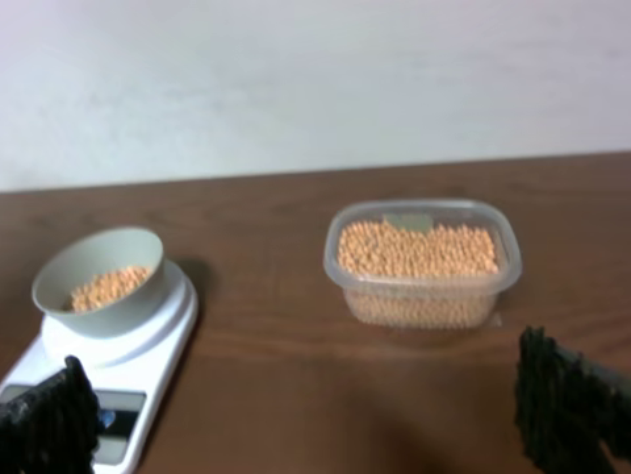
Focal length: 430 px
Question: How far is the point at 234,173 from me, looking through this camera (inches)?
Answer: Somewhere near 27 in.

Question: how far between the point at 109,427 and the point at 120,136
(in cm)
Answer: About 48 cm apart.

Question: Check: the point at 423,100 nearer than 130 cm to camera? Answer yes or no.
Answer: yes

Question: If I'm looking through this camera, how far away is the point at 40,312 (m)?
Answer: 0.47 m or so.

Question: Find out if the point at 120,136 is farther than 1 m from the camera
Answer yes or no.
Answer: no

